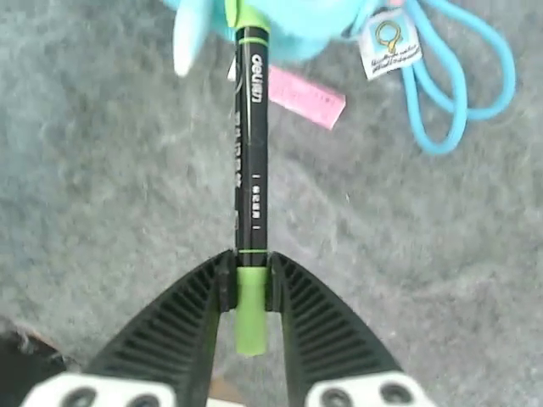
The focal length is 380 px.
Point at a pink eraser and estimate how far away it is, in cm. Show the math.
Location: (305, 98)
Opposite edges: (295, 112), (310, 81)
Size in the image = sqrt((310 - 295)^2 + (112 - 81)^2) = 34 px
Real size: about 1.7 cm
Depth = focal length * real size / size in the image = 380 * 1.7 / 34 = 19.0 cm
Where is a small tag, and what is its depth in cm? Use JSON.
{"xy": [391, 44], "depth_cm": 19.5}
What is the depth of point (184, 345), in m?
0.09
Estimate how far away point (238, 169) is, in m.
0.13
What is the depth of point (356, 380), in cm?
7.6
